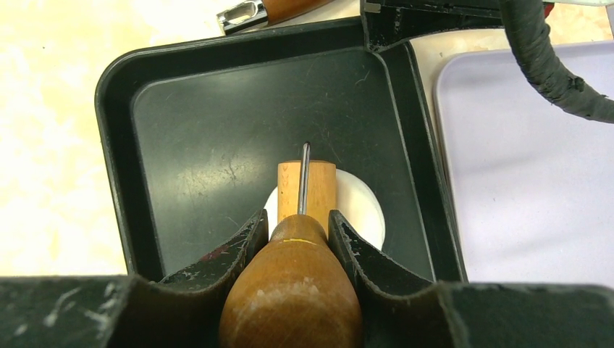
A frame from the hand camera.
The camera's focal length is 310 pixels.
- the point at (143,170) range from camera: 9.4 in
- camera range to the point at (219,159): 9.7 in
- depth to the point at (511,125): 11.0 in
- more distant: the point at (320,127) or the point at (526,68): The point at (320,127)
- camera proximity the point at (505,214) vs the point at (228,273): The point at (228,273)
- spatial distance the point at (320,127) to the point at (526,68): 7.0 in
